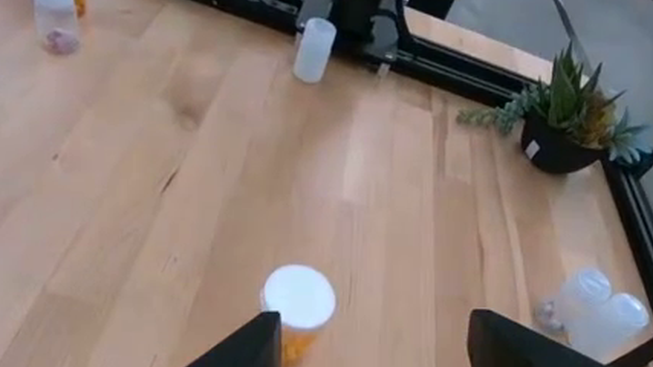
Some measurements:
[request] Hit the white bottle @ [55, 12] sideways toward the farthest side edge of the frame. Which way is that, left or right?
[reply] Right.
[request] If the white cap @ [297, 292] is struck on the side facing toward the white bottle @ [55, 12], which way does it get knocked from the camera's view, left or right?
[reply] Right.
